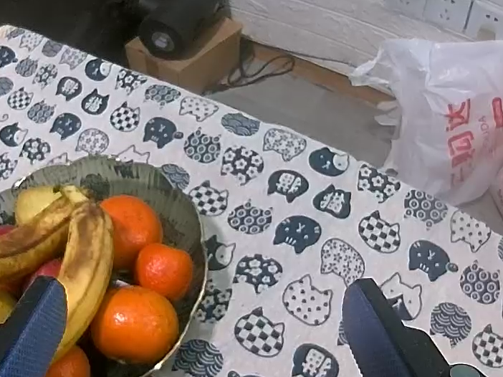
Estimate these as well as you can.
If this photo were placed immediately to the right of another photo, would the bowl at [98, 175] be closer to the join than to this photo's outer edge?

Yes.

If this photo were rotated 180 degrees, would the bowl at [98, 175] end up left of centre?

No.

